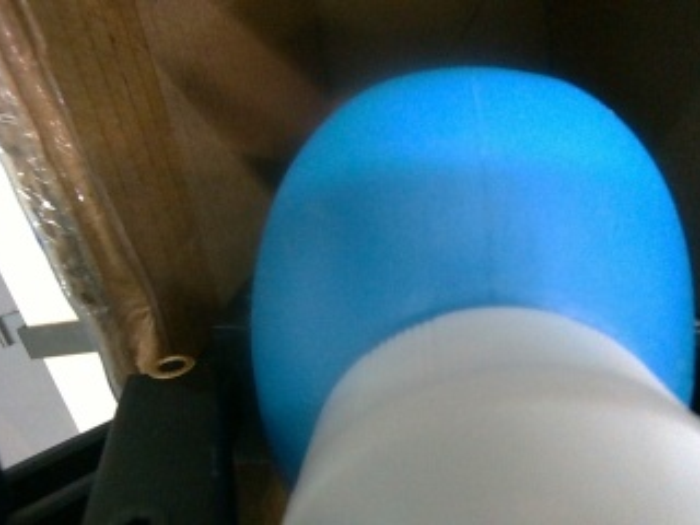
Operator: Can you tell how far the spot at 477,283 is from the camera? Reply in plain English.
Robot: Relative to the camera, the spot at 477,283 sits at a depth of 7.3 centimeters.
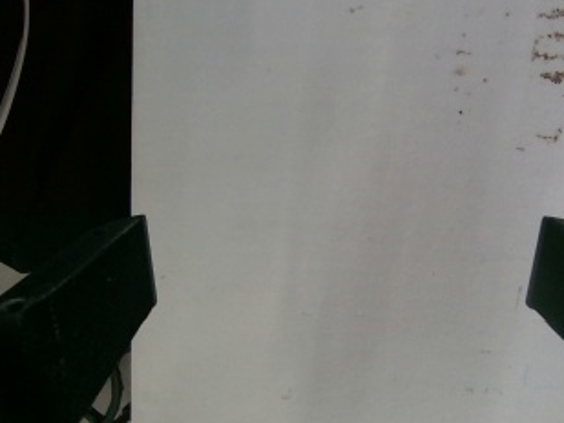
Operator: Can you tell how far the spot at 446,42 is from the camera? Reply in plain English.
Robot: Relative to the camera, the spot at 446,42 sits at a depth of 21.4 centimeters.
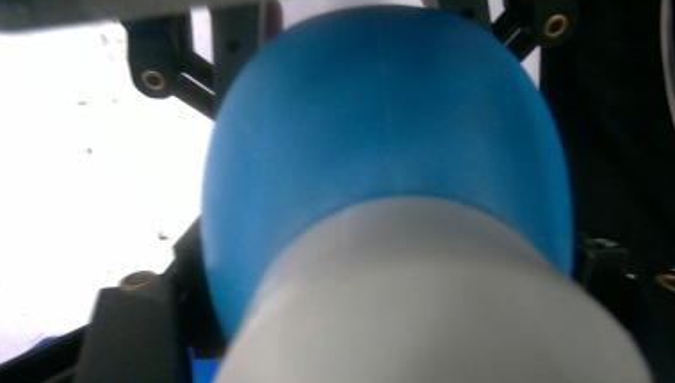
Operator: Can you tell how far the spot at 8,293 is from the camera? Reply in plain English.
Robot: Relative to the camera, the spot at 8,293 sits at a depth of 31.4 centimeters.
